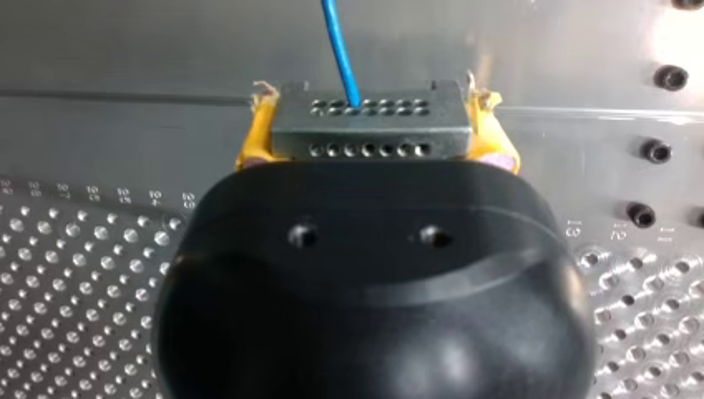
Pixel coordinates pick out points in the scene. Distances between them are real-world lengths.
- distance the spot at (105, 308) to the spot at (430, 271): 311 mm
- camera range to the spot at (67, 221): 307 mm
- which nearer the spot at (357, 35) vs the spot at (430, 271): the spot at (430, 271)
- the spot at (264, 275) depth from viewpoint: 72 mm
